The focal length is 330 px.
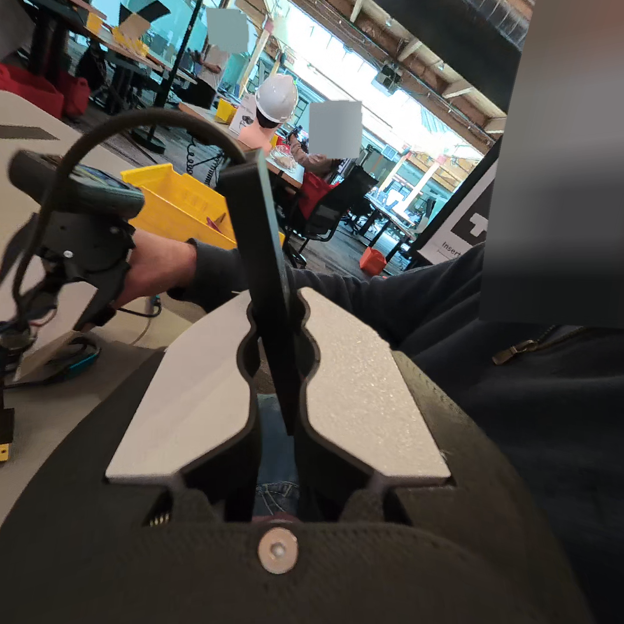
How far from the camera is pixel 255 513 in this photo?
330 millimetres

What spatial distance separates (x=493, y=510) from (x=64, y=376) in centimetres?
35.2

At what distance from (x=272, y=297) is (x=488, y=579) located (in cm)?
8.4

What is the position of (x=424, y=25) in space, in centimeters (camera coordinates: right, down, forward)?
(111.6, -292.4, 359.2)

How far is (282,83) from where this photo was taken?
5.422 feet

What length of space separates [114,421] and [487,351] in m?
0.315

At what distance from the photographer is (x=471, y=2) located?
3200 millimetres

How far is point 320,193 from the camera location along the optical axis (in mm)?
2629

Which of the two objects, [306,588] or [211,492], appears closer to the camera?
[306,588]

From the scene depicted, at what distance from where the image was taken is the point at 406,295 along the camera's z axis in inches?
17.40

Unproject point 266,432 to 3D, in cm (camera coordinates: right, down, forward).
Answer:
(-6.5, 16.7, 45.2)

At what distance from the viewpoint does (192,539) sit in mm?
48

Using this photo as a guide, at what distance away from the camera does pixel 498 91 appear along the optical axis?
12.652 ft

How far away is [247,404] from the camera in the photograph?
7.5 cm

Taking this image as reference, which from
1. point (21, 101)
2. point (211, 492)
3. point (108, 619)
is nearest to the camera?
point (108, 619)

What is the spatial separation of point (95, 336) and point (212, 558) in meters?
0.385

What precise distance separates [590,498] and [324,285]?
0.321m

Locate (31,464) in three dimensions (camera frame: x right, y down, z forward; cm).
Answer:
(-21.3, 11.5, 22.8)

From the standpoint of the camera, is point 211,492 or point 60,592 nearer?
point 60,592

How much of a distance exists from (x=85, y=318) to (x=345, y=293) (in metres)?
0.309

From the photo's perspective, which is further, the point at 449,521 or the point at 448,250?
the point at 448,250

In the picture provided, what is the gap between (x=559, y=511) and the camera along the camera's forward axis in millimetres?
206

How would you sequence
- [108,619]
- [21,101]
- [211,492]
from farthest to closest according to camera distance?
1. [21,101]
2. [211,492]
3. [108,619]
